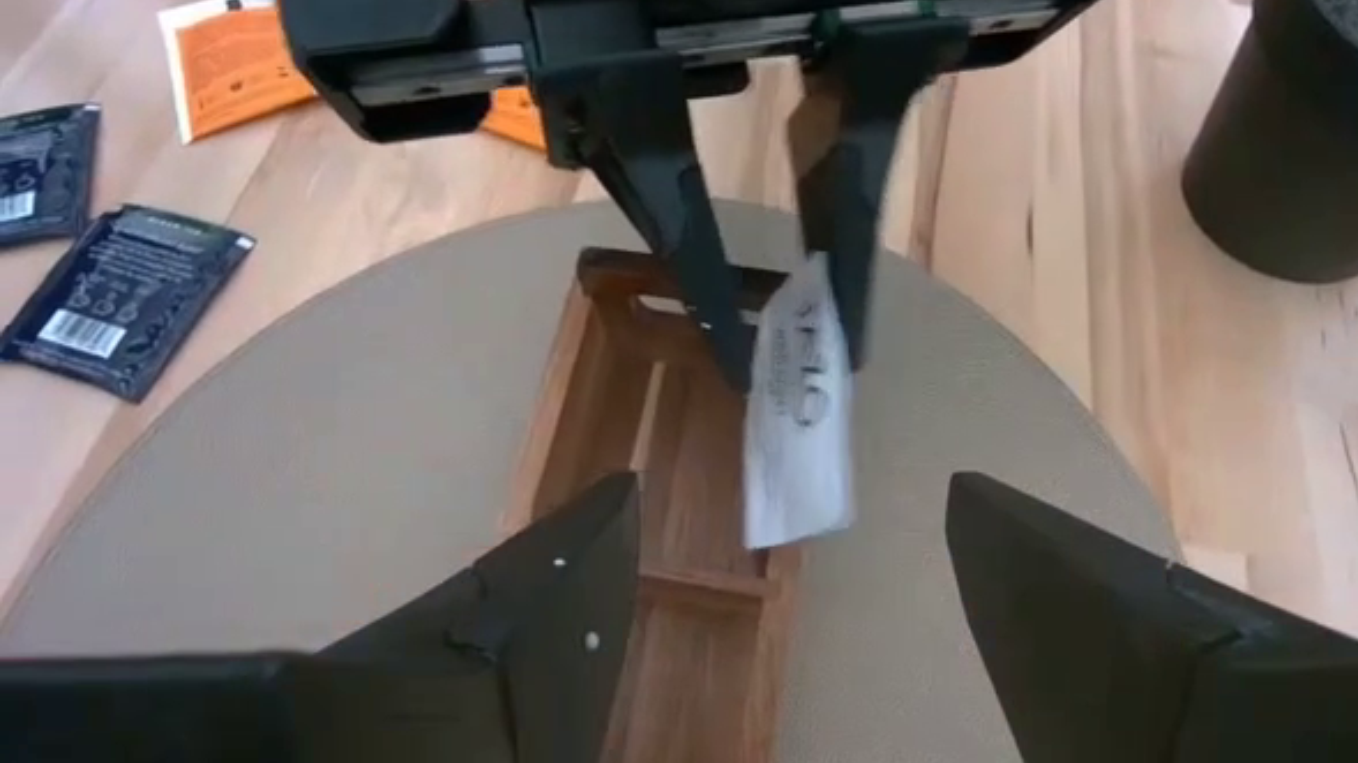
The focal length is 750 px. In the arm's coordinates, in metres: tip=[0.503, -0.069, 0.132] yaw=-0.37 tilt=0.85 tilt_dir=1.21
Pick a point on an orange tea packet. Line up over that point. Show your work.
Orange tea packet: at (238, 81)
Spot straight below the gripper: (773, 616)
Gap right in the picture ≈ -0.232 m
Gap up in the picture ≈ 0.237 m
Picture right, in the arm's axes = (cos(yaw), sin(yaw)) = (cos(-0.37), sin(-0.37)) = (0.932, -0.362)
Picture up, in the arm's axes = (-sin(yaw), cos(yaw)) = (0.362, 0.932)
Move = gap right × picture right + gap up × picture up = -0.232 × (0.932, -0.362) + 0.237 × (0.362, 0.932) = (-0.130, 0.305) m
New position = tip + move = (0.503, -0.069) + (-0.130, 0.305) = (0.373, 0.236) m
Distance to move = √((-0.130)² + 0.305²) = 0.332 m
Lined up to begin with (within 0.02 m)? 0.332 ≥ 0.02, so no
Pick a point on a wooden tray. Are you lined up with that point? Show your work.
Wooden tray: at (637, 413)
Spot straight below the gripper: (773, 616)
Gap right in the picture ≈ -0.043 m
Gap up in the picture ≈ 0.071 m
Picture right, in the arm's axes = (cos(yaw), sin(yaw)) = (cos(-0.37), sin(-0.37)) = (0.932, -0.362)
Picture up, in the arm's axes = (-sin(yaw), cos(yaw)) = (0.362, 0.932)
Move = gap right × picture right + gap up × picture up = -0.043 × (0.932, -0.362) + 0.071 × (0.362, 0.932) = (-0.014, 0.082) m
New position = tip + move = (0.503, -0.069) + (-0.014, 0.082) = (0.489, 0.013) m
Distance to move = √((-0.014)² + 0.082²) = 0.083 m
Lined up (within 0.02 m)? 0.083 ≥ 0.02, so no
